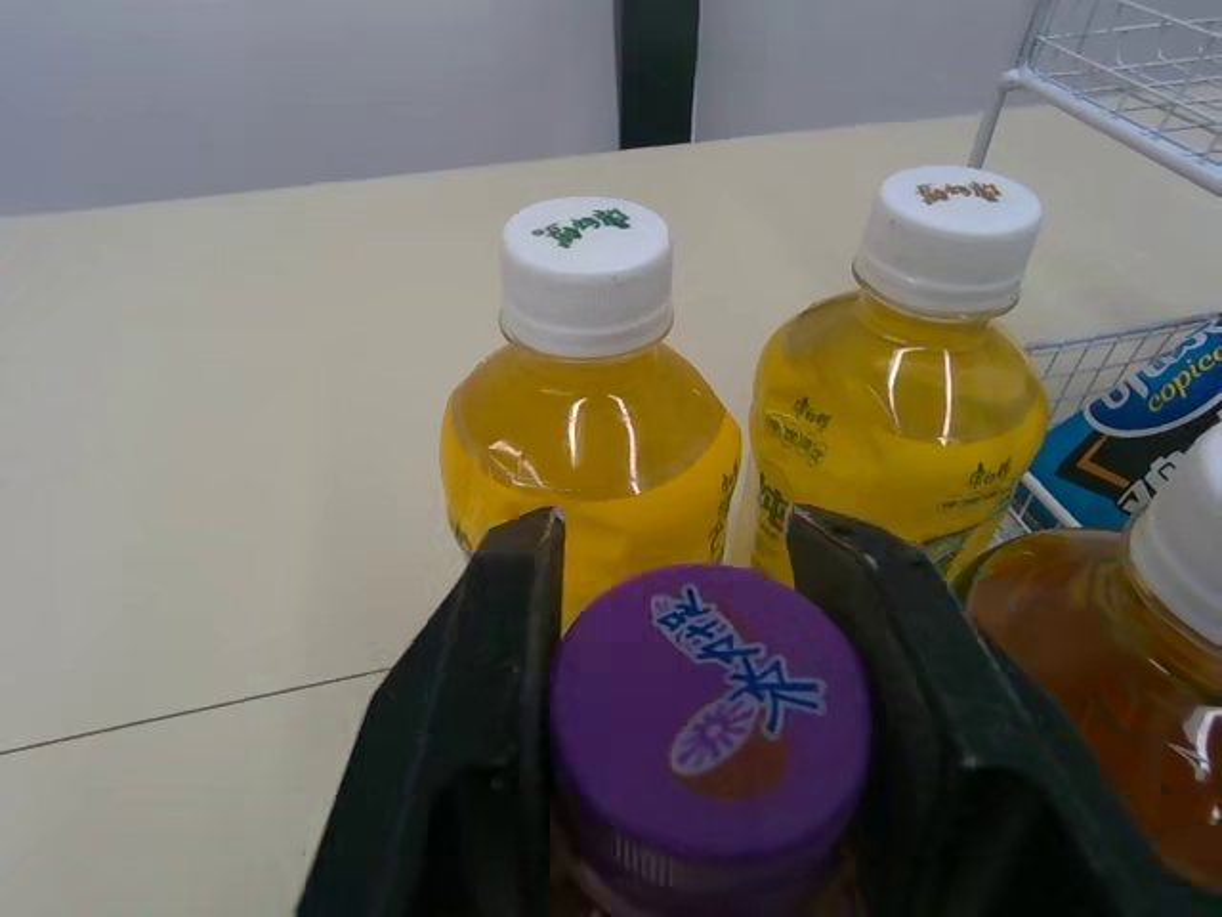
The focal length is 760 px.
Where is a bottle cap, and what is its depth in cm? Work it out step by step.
Pixel: (951, 230)
Edges: (870, 217), (1025, 264)
Size in the image = sqrt((1025 - 870)**2 + (264 - 217)**2) = 162 px
Physical size ~ 2.8 cm
Depth = focal length * physical size / size in the image = 760 * 2.8 / 162 = 13.1 cm
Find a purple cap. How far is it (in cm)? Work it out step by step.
Pixel: (711, 702)
Edges: (552, 736), (867, 743)
Size in the image = sqrt((867 - 552)**2 + (743 - 736)**2) = 315 px
Physical size ~ 2.7 cm
Depth = focal length * physical size / size in the image = 760 * 2.7 / 315 = 6.5 cm
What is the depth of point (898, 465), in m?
0.15
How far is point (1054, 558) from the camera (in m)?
0.12
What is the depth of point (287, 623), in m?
0.25
